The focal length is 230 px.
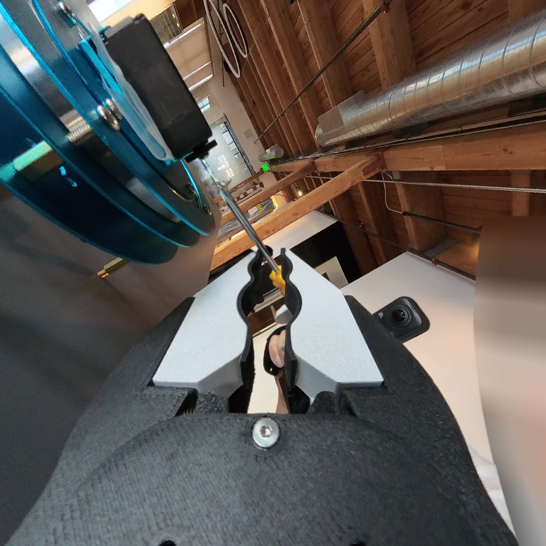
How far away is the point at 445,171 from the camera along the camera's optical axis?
264.7 cm

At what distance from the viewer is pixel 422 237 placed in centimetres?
310.9

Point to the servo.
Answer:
[159,88]

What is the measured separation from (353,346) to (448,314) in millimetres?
2800

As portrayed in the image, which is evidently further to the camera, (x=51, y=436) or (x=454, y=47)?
(x=454, y=47)

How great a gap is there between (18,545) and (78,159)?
83mm

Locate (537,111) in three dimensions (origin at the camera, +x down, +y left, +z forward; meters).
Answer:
(-0.970, -1.587, 1.372)

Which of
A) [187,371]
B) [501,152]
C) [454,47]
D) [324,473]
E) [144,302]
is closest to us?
[324,473]

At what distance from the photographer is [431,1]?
192.5 cm

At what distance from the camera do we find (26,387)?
80mm

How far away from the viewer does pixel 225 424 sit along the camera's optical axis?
51mm

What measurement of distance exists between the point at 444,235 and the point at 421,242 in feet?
1.10

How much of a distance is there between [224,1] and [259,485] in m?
6.95

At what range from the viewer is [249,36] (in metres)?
4.72

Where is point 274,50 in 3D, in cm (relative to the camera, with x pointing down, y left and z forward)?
(-435.8, -3.6, 449.2)

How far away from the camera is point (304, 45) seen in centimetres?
385.2

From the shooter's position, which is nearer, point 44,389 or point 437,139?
point 44,389

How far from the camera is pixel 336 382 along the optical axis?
0.06m
